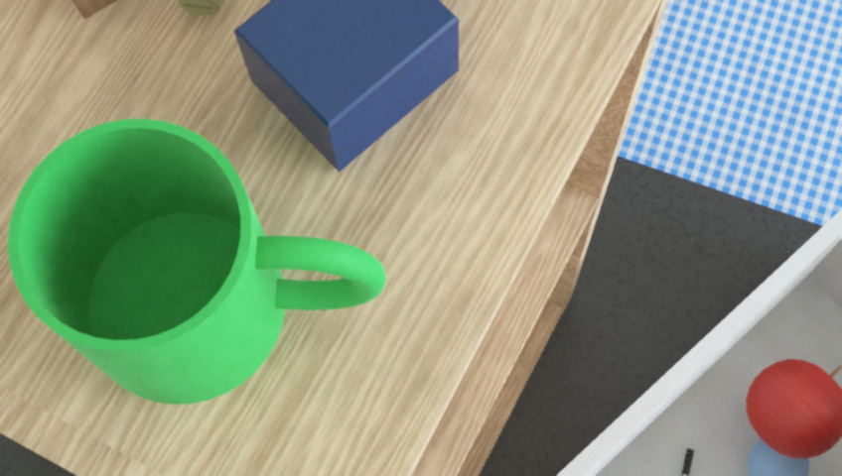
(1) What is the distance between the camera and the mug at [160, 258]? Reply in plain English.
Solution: About 18.0in.
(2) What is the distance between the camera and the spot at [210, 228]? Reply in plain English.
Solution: About 18.1in.
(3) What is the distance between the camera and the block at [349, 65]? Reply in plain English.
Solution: About 17.1in.
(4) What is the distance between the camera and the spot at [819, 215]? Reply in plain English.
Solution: About 66.5in.
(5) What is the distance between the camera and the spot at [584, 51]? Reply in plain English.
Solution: About 19.0in.
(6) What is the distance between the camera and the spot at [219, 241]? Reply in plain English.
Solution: About 18.0in.
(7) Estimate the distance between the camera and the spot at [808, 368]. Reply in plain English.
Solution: The depth is 33.1in.
